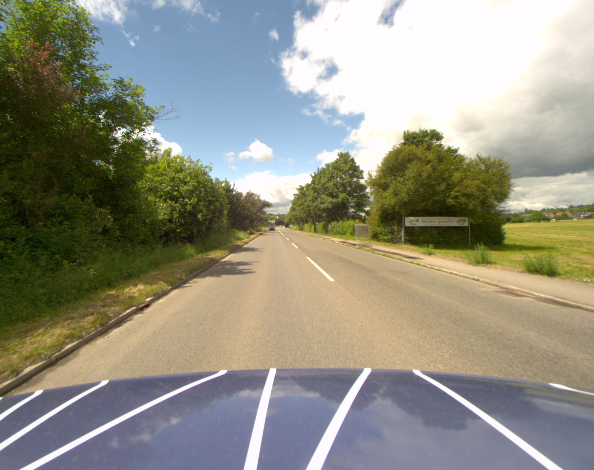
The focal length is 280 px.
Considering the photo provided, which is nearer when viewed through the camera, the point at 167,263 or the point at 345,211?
the point at 167,263

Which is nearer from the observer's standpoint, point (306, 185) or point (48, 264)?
point (48, 264)

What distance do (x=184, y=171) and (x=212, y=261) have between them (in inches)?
342

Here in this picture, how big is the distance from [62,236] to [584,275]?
1668 centimetres

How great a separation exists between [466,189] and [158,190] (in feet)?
69.3

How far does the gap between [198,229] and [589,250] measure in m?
27.0

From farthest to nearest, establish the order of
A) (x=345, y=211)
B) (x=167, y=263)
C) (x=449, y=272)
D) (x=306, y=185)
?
(x=306, y=185) → (x=345, y=211) → (x=167, y=263) → (x=449, y=272)

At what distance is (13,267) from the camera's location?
607 centimetres

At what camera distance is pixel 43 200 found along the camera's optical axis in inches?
305

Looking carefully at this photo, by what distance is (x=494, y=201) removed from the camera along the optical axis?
928 inches

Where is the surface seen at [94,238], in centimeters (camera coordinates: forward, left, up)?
(990, 764, -12)

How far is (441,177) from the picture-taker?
69.5ft

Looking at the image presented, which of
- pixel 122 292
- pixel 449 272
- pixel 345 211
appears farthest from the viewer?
pixel 345 211

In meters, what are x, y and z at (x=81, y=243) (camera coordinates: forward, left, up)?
(8.76, 7.20, -0.30)

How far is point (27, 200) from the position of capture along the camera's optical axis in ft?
22.0

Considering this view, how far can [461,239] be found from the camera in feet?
74.7

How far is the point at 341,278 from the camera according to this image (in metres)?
9.12

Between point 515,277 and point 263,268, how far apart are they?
8.44m

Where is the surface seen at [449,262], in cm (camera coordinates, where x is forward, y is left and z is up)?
(1318, -675, -122)

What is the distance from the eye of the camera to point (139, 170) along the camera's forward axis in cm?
1241

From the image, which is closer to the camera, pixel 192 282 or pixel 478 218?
pixel 192 282

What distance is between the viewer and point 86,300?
21.4 ft

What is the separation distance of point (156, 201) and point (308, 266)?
11225mm
